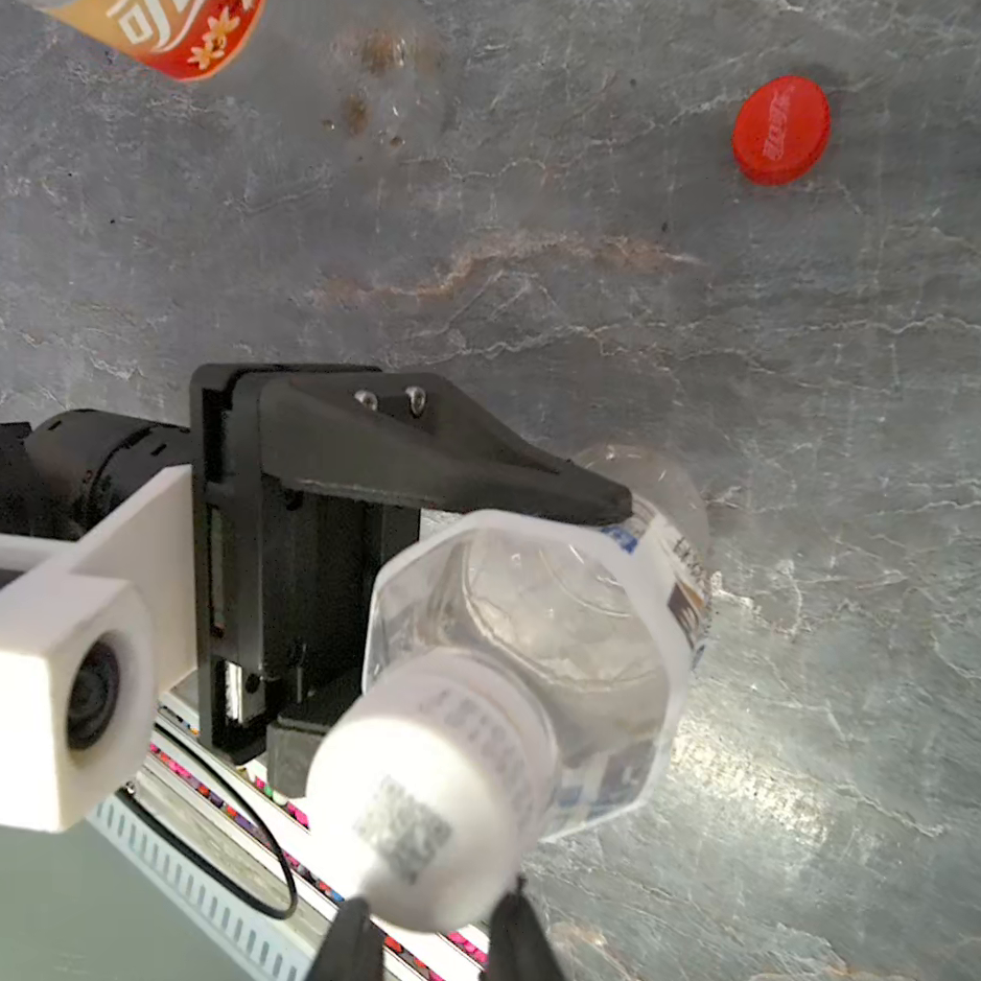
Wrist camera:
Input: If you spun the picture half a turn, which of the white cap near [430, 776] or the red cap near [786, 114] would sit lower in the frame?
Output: the red cap
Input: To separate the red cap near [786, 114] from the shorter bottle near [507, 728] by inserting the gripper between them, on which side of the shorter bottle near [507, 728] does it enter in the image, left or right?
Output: right
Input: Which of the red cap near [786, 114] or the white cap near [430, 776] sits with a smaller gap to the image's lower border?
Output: the white cap
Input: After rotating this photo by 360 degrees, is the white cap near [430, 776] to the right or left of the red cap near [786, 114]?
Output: left
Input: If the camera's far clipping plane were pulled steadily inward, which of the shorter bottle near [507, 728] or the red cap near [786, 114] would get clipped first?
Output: the red cap
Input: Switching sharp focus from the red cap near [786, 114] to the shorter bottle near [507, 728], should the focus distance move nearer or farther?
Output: nearer
